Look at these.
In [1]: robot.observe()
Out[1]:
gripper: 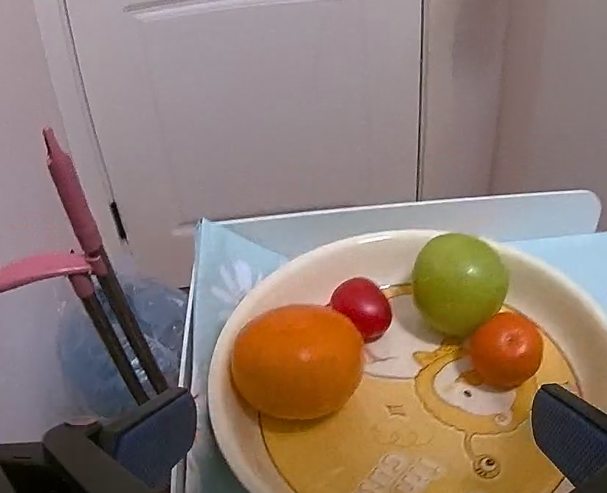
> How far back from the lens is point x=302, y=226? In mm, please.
337
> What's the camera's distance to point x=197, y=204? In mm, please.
1341
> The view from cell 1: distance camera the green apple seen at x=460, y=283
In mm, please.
264
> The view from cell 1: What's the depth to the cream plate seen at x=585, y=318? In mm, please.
257
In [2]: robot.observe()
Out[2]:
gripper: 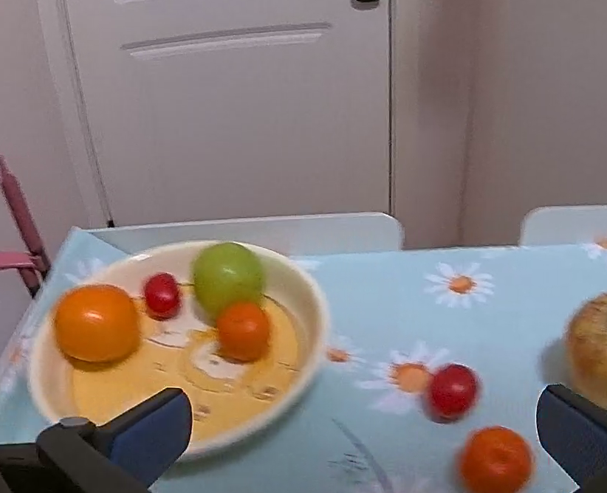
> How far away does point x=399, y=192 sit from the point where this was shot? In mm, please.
1393
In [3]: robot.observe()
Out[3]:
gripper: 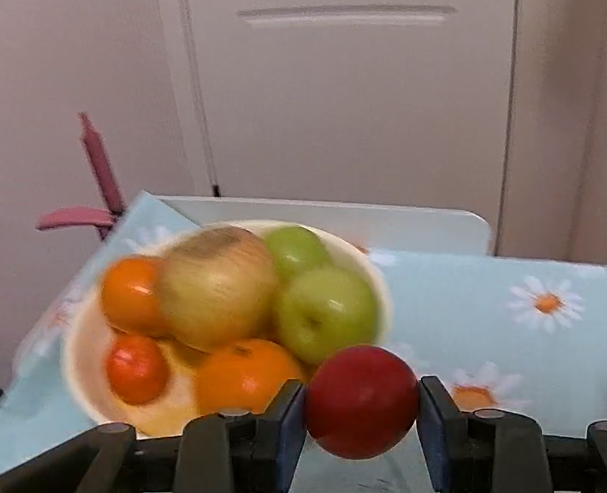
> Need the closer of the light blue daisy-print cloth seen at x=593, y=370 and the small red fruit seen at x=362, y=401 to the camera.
small red fruit
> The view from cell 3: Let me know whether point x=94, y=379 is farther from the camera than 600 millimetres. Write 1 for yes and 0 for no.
0
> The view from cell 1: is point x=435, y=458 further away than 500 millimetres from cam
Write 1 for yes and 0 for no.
0
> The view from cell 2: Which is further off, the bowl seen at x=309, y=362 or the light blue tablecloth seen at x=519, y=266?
light blue tablecloth
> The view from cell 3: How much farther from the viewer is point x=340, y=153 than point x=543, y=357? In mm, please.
1040
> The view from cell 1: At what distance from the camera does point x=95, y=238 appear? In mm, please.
453
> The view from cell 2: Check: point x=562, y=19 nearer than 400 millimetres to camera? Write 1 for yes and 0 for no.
0
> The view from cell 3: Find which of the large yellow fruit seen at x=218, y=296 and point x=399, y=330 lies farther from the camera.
point x=399, y=330
